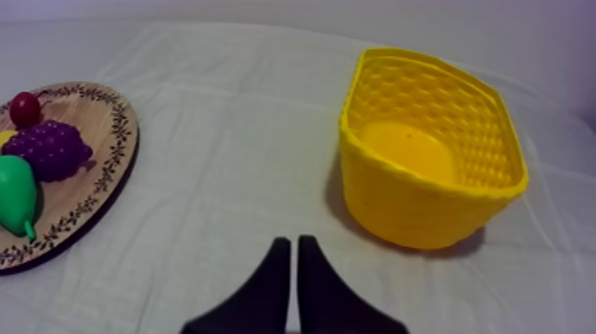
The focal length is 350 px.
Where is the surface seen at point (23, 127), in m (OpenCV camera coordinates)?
(-0.367, -0.053, 0.331)

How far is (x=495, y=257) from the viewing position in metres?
0.32

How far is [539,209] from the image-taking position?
0.38 meters

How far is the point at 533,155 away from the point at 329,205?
36.8cm

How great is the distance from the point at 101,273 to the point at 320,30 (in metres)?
0.53

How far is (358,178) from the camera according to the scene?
27.1cm

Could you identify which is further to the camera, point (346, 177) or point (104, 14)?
point (104, 14)

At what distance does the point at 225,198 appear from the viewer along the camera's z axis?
12.73 inches

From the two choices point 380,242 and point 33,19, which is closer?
point 380,242

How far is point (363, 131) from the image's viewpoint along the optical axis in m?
0.42

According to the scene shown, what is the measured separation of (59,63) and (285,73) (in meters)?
0.38

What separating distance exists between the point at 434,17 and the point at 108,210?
59.5cm

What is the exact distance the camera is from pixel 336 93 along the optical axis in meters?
0.47

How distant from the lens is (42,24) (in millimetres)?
546

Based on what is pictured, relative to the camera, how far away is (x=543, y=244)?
0.34 m

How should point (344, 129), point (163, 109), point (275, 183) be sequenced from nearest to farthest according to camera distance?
point (344, 129) < point (275, 183) < point (163, 109)

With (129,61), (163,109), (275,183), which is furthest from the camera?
(129,61)

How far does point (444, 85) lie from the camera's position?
398 mm

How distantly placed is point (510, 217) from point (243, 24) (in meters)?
0.54

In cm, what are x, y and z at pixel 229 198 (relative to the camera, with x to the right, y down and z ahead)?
(-7.5, 2.9, 32.4)

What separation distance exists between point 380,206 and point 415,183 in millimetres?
48

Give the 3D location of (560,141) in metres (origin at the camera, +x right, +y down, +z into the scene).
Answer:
(0.470, -0.050, 0.517)
